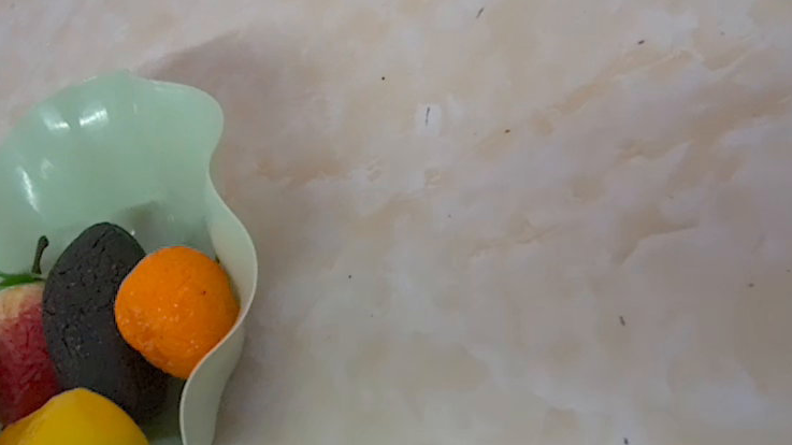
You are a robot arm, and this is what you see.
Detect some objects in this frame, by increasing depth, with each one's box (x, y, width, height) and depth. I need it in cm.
1. orange fruit: [115, 245, 125, 132], 27.0 cm
2. dark avocado: [42, 223, 127, 202], 29.4 cm

